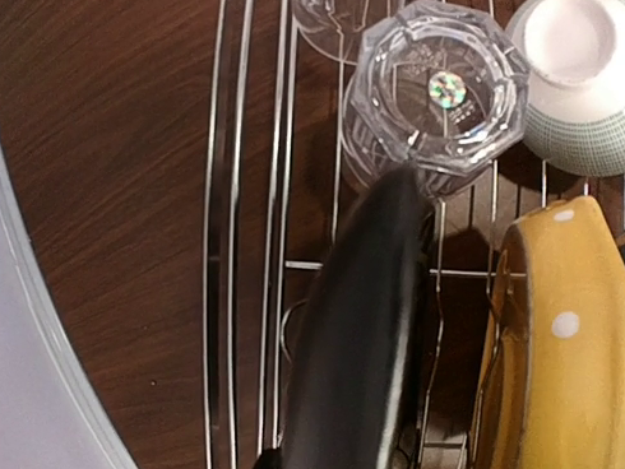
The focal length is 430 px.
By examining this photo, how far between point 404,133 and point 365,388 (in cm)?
10.6

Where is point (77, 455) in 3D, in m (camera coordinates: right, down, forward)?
(-0.199, 0.187, 0.293)

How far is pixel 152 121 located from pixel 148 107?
0.036 ft

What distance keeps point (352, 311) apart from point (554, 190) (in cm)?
23.4

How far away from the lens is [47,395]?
0.977 feet

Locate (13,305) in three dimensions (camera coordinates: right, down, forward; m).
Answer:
(-0.259, 0.060, 0.307)

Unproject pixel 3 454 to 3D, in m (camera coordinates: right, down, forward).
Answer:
(-0.225, 0.160, 0.228)

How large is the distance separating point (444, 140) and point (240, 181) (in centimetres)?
15.4

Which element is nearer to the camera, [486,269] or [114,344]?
[486,269]

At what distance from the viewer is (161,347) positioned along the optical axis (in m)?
0.278

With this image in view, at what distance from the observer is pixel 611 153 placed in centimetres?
17.4

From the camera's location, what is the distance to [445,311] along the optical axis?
0.835ft

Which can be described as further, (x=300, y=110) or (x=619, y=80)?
(x=300, y=110)

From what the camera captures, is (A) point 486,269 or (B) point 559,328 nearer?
(B) point 559,328

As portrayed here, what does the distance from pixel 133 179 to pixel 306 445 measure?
256 mm

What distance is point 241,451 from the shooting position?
27.6cm

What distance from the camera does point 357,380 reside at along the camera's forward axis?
59 mm

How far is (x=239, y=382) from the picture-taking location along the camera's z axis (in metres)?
0.273

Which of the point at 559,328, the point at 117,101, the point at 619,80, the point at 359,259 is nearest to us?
the point at 359,259

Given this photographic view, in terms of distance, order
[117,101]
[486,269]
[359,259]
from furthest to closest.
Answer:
[117,101] > [486,269] > [359,259]

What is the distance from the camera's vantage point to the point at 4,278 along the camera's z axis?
12.14 inches

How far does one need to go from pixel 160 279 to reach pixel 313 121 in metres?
0.144

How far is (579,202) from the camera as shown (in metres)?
0.124
